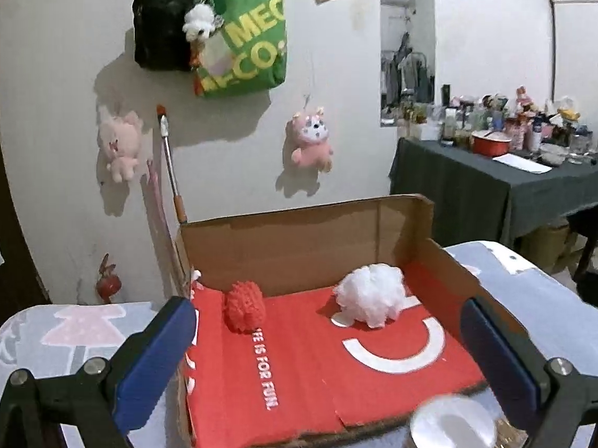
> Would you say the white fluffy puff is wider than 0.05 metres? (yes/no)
yes
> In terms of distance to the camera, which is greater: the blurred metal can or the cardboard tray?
cardboard tray
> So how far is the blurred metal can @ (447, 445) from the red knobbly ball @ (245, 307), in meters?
0.289
